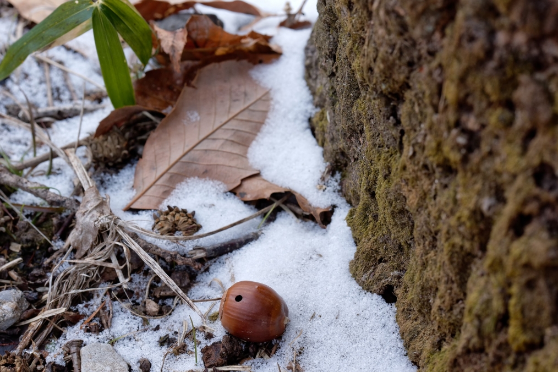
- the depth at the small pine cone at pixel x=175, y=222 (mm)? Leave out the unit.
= 212
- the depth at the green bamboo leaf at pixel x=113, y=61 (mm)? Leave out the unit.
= 227
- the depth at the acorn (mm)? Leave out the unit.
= 179
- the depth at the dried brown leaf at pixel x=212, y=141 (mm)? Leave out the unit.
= 228
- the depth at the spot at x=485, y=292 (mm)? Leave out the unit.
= 140
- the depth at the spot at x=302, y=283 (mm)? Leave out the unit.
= 194
